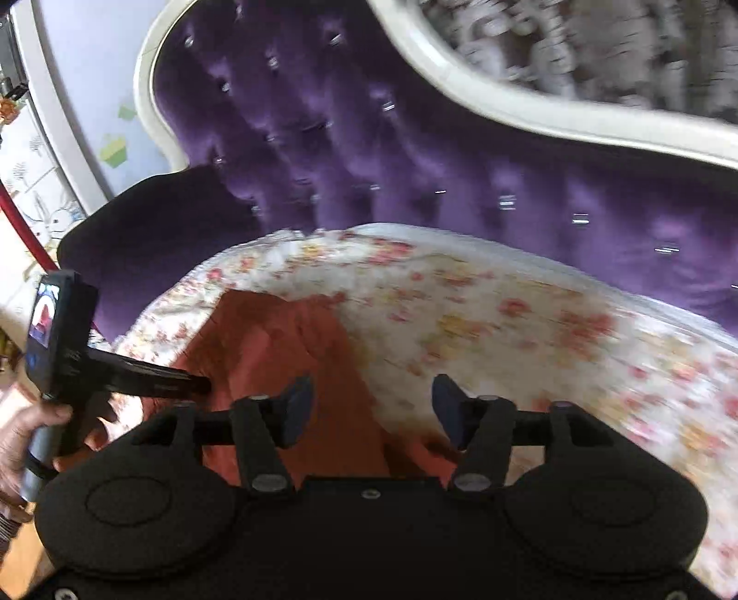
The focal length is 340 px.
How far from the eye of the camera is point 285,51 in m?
0.363

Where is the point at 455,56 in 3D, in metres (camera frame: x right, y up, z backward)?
(0.096, 0.285, -0.320)

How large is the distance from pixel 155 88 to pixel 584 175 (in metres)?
0.619

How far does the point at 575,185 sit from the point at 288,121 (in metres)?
0.375

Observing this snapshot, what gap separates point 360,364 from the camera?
29.7cm

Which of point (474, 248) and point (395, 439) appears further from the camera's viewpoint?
point (474, 248)

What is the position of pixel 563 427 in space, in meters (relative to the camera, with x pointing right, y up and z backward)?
(0.048, -0.032, -0.073)

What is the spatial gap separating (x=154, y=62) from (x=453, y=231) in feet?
1.833

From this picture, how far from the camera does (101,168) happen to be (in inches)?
19.98

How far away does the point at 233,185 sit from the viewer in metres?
0.499

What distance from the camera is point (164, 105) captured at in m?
0.420

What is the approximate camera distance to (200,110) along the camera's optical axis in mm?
430

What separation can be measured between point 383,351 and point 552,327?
0.151 metres

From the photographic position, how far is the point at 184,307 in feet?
1.395

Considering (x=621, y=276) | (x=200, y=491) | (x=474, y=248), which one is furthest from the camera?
(x=474, y=248)

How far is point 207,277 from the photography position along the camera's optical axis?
1.515ft

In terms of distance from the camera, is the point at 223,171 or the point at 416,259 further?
the point at 223,171

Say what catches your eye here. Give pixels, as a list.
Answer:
- pants (277,342)
- little screen (44,319)
